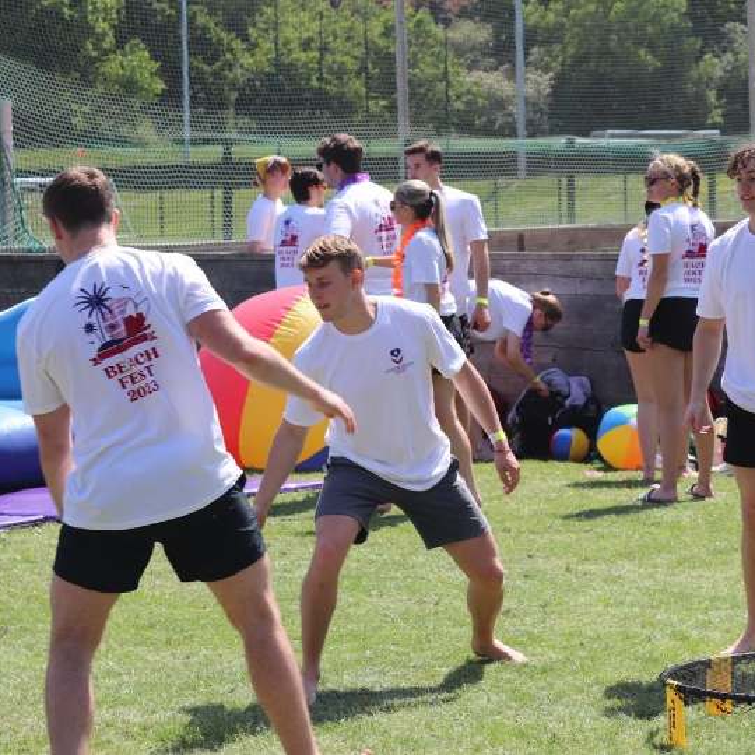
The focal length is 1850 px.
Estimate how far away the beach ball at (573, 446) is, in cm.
1270.3
